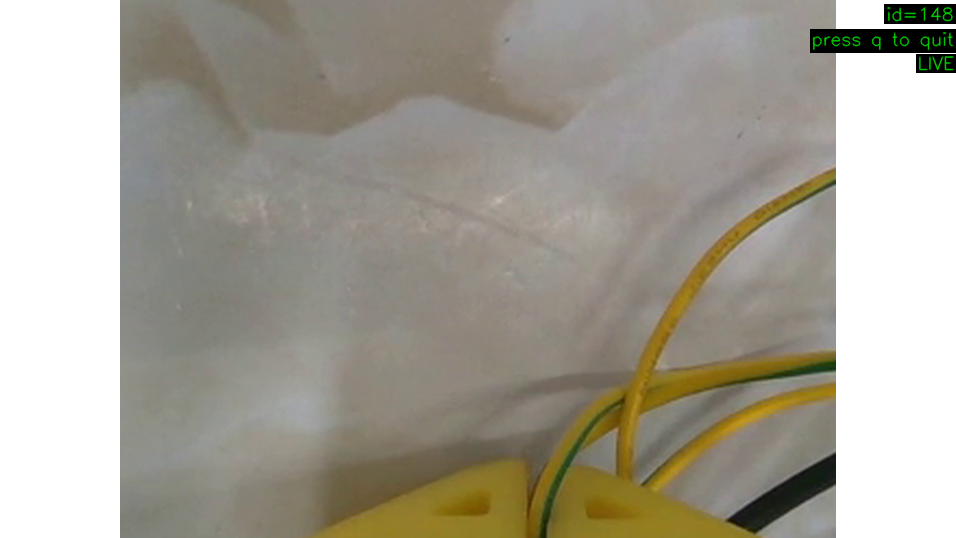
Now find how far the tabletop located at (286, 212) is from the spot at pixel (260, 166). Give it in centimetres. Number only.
0.5

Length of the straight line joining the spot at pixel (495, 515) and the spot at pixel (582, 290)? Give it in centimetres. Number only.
2.9

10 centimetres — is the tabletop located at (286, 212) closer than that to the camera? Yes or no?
yes

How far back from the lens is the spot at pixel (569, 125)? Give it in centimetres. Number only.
9.6

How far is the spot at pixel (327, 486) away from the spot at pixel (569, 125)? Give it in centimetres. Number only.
4.6

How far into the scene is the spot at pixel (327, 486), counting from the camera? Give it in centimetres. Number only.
8.8

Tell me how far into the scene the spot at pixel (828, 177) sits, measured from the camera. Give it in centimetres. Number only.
11.3

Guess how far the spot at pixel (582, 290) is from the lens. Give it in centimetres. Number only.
9.9

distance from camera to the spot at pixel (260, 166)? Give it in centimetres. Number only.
8.1

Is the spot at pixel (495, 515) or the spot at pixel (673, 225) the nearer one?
spot at pixel (495, 515)

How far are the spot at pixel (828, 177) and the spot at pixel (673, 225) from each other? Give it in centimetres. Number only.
2.6

